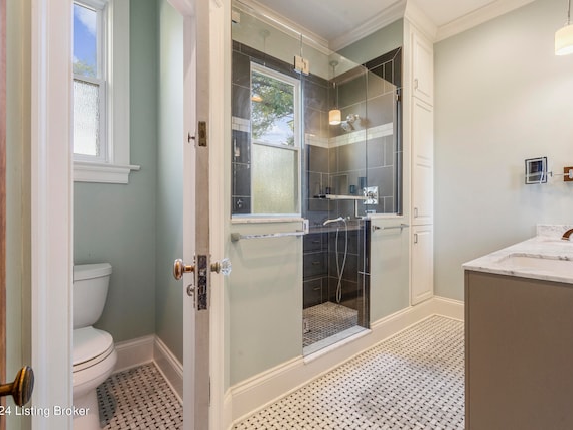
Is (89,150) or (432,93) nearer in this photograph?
(89,150)

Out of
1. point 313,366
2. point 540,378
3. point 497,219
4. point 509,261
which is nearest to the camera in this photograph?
point 540,378

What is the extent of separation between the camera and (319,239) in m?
2.79

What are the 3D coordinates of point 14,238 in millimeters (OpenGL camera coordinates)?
(-515, -44, -535)

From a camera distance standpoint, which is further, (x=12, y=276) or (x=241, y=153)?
(x=241, y=153)

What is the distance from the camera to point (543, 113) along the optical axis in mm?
2265

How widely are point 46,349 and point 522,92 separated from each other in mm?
3483

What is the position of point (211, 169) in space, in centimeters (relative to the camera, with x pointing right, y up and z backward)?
(-34, 21, -125)

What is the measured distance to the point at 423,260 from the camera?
2.79 metres

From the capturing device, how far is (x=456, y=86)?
2.77m

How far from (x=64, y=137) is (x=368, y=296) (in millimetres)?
2244

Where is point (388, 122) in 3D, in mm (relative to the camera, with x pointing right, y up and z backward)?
(1015, 919, -2649)

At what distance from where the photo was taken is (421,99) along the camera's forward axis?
9.02 ft

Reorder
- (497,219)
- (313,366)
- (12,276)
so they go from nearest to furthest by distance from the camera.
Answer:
1. (12,276)
2. (313,366)
3. (497,219)

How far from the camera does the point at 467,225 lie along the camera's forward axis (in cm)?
269

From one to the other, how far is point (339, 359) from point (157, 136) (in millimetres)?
2139

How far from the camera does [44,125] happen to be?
0.58 metres

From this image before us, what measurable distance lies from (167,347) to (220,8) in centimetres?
199

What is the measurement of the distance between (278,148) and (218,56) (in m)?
0.84

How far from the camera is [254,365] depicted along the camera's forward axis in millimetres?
1538

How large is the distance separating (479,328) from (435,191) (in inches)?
82.6

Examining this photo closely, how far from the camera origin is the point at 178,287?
1.64m

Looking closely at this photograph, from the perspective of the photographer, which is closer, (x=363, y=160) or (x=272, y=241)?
(x=272, y=241)
